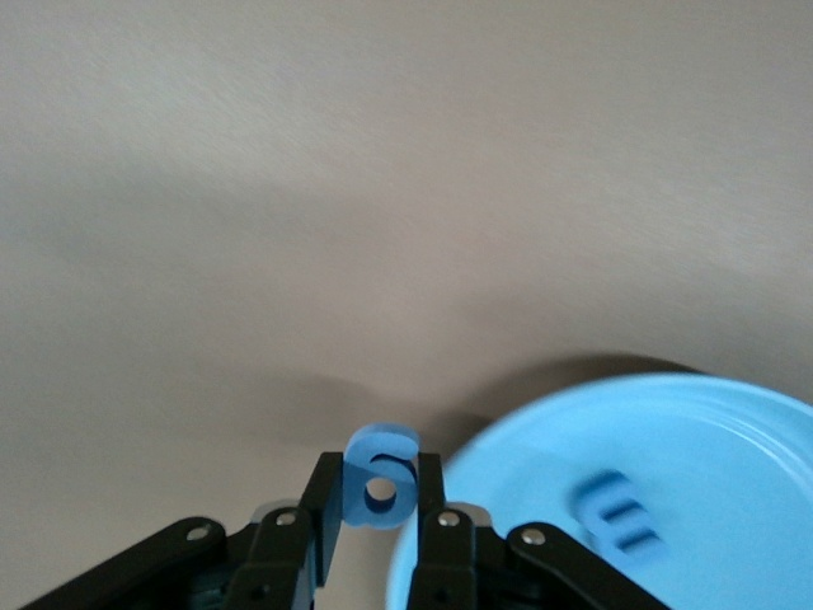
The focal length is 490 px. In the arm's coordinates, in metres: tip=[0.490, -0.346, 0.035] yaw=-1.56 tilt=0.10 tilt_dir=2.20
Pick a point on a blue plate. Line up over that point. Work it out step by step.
Blue plate: at (713, 451)
Spot straight below the gripper: (379, 496)
Offset right in the picture: about 0.124 m
Offset up in the picture: about 0.002 m
Picture right, in the arm's axes = (cos(yaw), sin(yaw)) = (cos(-1.56), sin(-1.56)) = (0.011, -1.000)
Picture up, in the arm's axes = (-sin(yaw), cos(yaw)) = (1.000, 0.011)
Move = offset right * picture right + offset up * picture up = 0.124 * (0.011, -1.000) + 0.002 * (1.000, 0.011) = (0.003, -0.124) m
Goal = tip + move = (0.490, -0.346) + (0.003, -0.124) = (0.493, -0.470) m
Length of the move = sqrt(0.003^2 + (-0.124)^2) = 0.124 m
Lined up already (within 0.02 m)? 0.124 >= 0.02, so no
